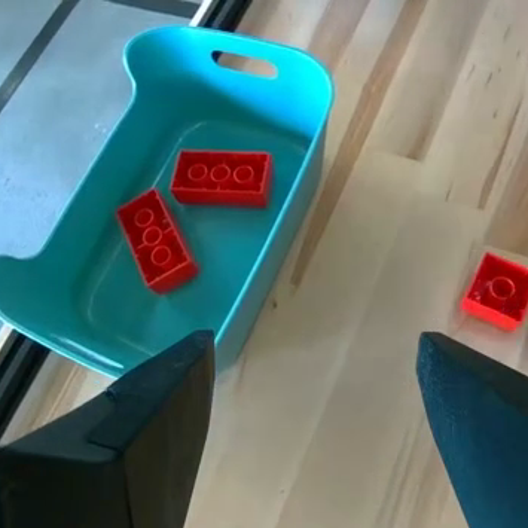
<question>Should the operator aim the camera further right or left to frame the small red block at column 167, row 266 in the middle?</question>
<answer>left</answer>
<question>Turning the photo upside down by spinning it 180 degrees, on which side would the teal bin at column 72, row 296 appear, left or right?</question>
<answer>right</answer>
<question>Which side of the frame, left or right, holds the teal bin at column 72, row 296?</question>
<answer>left</answer>
